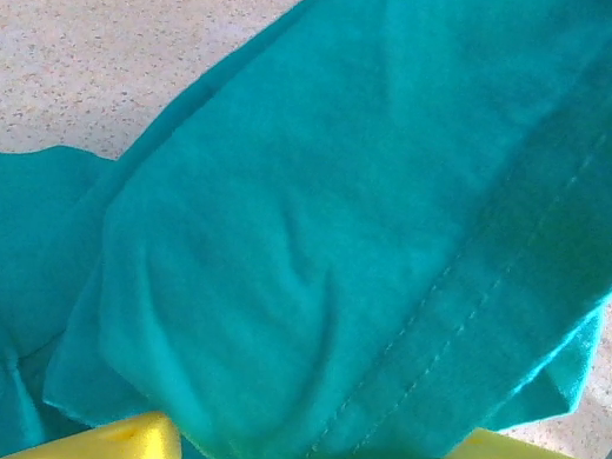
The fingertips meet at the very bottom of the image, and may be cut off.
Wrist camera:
What planar move lines the claw up with the teal cloth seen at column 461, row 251, no forward motion? Use centimeters. Number only. Count right and up as positive.
Answer:
2.5, 4.4
